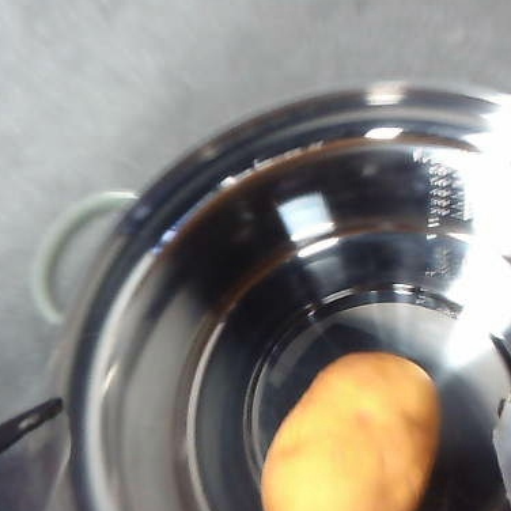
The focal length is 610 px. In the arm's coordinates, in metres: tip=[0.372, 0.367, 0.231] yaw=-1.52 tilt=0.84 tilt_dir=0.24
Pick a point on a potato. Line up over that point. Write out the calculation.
Potato: pixel (354, 464)
Going straight down, the gripper lands at: (334, 485)
Gap right in the image: about 0.007 m
Gap up in the image: about 0.008 m
Image right, in the arm's axes = (cos(yaw), sin(yaw)) = (cos(-1.52), sin(-1.52)) = (0.051, -0.999)
Image up, in the arm's axes = (-sin(yaw), cos(yaw)) = (0.999, 0.051)
Move = gap right * image right + gap up * image up = 0.007 * (0.051, -0.999) + 0.008 * (0.999, 0.051) = (0.008, -0.007) m
New position = tip + move = (0.372, 0.367) + (0.008, -0.007) = (0.380, 0.360) m
Length of the move = sqrt(0.008^2 + (-0.007)^2) = 0.011 m
Lined up already (within 0.02 m)? 0.011 < 0.02, so yes
